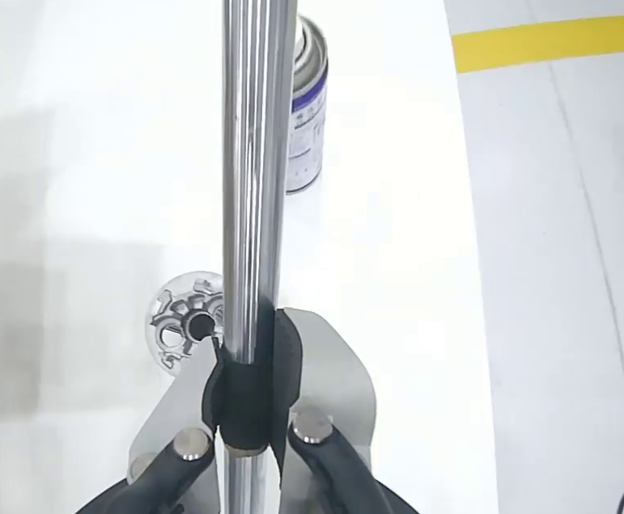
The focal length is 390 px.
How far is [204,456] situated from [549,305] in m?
0.899

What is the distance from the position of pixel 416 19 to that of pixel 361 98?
0.073 m

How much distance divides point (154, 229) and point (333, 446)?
0.230 m

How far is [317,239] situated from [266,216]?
0.541ft

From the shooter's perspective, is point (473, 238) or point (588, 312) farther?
point (588, 312)

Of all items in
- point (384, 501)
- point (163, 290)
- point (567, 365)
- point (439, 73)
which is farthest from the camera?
point (567, 365)

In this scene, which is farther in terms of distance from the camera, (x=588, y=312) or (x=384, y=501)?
(x=588, y=312)

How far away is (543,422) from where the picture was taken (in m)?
0.750

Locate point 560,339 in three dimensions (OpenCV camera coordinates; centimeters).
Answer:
(49.1, 16.8, 79.9)

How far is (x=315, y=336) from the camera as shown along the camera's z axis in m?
0.102

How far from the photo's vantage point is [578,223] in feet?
2.857

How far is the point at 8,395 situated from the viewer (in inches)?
9.41

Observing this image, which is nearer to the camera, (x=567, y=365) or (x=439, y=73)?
(x=439, y=73)

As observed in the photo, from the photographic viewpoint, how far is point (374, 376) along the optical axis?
0.241 metres

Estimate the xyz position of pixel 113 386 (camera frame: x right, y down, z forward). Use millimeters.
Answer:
(-134, 89, 241)

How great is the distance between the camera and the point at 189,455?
0.239 ft

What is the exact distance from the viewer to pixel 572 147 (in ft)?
3.028

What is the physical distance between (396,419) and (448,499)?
5.5 cm

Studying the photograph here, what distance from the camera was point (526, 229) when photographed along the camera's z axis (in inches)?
34.12

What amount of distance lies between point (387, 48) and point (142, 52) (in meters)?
0.179

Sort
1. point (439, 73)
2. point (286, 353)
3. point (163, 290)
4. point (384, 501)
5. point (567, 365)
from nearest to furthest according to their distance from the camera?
point (384, 501)
point (286, 353)
point (163, 290)
point (439, 73)
point (567, 365)

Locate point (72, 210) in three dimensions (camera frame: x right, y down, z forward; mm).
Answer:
(-173, -33, 272)

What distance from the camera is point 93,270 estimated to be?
261mm
